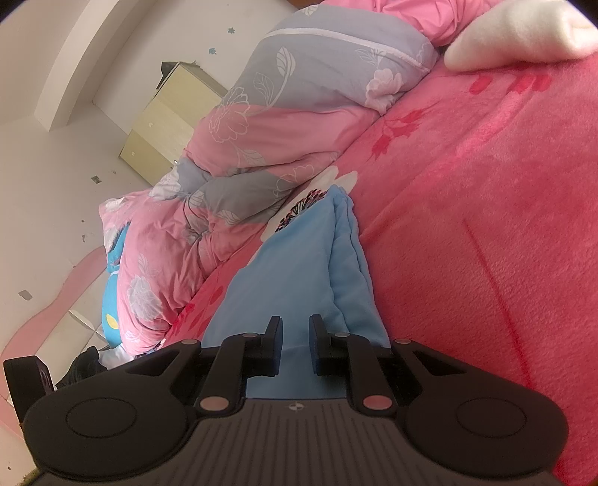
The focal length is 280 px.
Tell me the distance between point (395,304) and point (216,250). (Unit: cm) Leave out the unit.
47.4
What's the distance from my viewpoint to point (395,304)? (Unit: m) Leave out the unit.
0.134
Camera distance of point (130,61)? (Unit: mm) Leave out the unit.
1902
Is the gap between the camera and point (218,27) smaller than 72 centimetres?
No.
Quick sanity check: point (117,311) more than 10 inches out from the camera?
Yes.
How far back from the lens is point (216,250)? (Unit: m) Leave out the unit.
0.556
